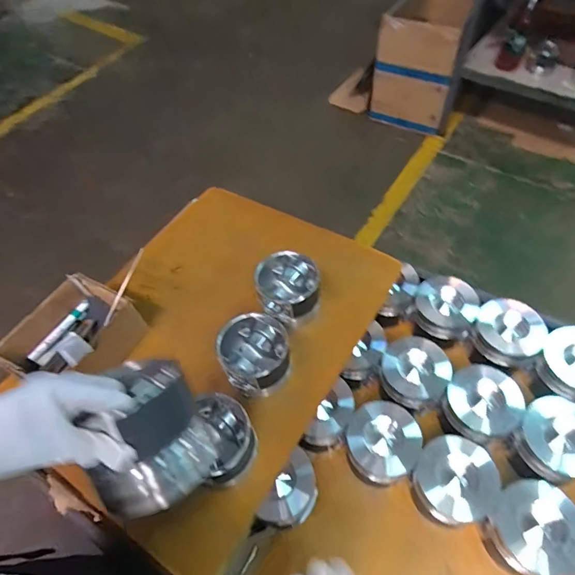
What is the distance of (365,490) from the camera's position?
68.9 centimetres

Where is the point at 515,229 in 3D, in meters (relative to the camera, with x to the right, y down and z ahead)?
(0.974, -0.249, 1.773)

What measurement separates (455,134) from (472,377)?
1867mm

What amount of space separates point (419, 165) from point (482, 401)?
1611 millimetres

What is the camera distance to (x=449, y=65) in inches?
69.51

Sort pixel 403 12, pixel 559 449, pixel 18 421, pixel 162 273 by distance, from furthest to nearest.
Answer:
pixel 403 12 → pixel 162 273 → pixel 559 449 → pixel 18 421

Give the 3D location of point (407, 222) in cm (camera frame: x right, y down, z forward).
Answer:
(54.2, -29.6, 187.9)

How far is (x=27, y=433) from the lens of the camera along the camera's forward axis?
1.005 feet

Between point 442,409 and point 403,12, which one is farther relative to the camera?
point 403,12

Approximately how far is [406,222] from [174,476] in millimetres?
1704

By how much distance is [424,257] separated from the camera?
5.900 ft

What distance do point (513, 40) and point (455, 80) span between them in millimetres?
258

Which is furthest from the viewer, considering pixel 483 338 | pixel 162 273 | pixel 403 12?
pixel 403 12

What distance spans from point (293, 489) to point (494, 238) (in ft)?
5.04

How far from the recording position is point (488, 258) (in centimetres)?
174.9

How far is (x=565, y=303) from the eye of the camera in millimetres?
1646

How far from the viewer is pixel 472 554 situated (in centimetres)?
62.1

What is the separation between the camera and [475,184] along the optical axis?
195.2cm

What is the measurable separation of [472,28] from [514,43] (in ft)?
0.67

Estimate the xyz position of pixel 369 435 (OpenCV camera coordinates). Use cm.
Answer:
(13.2, 23.8, 66.8)

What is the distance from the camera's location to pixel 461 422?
69.6 centimetres

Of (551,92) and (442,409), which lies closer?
(442,409)

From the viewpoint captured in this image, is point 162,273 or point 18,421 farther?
point 162,273
